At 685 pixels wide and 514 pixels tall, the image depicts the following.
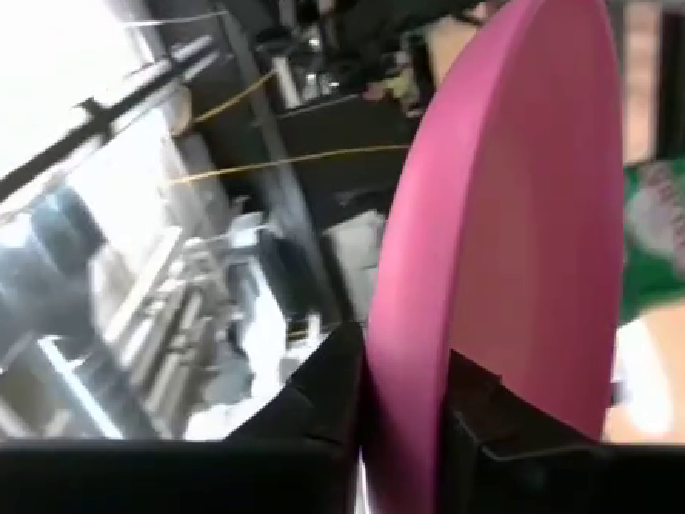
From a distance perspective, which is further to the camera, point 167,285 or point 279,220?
point 279,220

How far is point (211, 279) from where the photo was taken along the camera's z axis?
433.2 centimetres

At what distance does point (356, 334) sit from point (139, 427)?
8.711 ft

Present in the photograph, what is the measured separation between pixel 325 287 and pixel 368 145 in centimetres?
164.3

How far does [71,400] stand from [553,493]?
2544mm

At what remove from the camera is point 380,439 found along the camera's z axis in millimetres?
82

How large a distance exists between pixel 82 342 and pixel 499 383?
244.5 cm

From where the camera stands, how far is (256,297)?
4.955 meters

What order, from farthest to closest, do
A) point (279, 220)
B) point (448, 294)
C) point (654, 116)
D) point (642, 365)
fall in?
1. point (279, 220)
2. point (642, 365)
3. point (654, 116)
4. point (448, 294)

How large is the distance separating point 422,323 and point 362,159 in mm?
4738

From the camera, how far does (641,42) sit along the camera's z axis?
66.5cm

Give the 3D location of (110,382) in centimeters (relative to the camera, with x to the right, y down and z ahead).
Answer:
(-108.3, 58.5, 228.8)

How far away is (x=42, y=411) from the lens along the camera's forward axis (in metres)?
2.119

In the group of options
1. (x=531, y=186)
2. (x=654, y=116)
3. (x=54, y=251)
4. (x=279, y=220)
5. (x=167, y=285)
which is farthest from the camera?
(x=279, y=220)

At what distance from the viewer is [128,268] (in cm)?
333.4

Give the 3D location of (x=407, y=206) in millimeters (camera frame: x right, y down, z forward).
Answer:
(11, -9, 88)

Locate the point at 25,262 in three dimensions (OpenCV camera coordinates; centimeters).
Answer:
(-123.7, 2.2, 190.7)

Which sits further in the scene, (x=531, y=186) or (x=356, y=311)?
(x=356, y=311)

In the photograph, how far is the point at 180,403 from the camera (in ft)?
11.528

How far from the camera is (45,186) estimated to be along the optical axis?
1.790m

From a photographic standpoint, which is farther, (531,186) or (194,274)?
(194,274)

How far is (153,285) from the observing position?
354.5 centimetres

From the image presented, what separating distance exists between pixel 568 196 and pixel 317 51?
1.402ft
